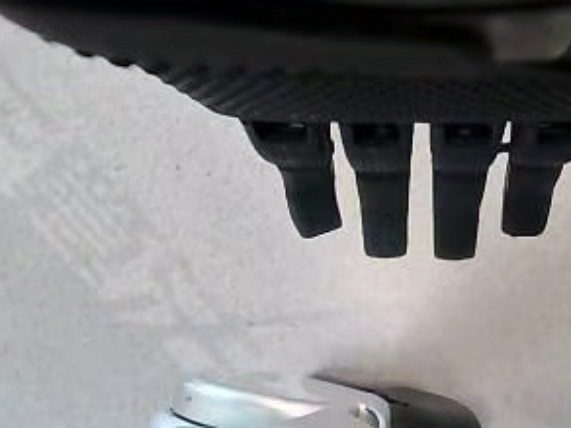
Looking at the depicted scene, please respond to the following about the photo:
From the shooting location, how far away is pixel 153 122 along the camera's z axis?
67.0 cm

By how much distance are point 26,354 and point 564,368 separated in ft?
1.780

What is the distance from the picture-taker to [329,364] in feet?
1.940

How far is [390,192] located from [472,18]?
0.263 feet

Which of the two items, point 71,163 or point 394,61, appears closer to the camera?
point 394,61

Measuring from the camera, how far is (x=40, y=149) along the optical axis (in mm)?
702

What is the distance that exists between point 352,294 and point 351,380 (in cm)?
8.6

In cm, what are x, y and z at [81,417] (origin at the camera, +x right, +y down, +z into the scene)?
(-20.3, 20.7, 64.7)

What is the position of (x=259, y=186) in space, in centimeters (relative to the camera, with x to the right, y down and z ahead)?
(-2.4, -2.6, 63.1)

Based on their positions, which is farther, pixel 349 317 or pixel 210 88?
pixel 349 317

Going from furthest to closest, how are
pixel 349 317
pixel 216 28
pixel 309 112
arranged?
pixel 349 317 > pixel 309 112 > pixel 216 28

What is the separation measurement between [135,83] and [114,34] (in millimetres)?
636

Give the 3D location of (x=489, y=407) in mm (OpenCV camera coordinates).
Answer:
(196, 187, 542)

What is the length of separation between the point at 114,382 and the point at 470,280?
373 millimetres

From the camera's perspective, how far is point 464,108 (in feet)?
0.249

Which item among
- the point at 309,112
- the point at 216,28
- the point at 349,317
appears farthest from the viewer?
the point at 349,317

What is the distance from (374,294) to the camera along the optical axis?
58.7 cm

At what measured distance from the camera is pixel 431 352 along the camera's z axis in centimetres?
56.5

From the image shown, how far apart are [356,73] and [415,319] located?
1.737 feet

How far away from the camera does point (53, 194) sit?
0.690 metres

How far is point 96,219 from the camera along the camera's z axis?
66.9cm

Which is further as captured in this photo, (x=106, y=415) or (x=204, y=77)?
(x=106, y=415)

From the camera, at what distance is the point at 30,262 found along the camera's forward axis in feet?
2.267
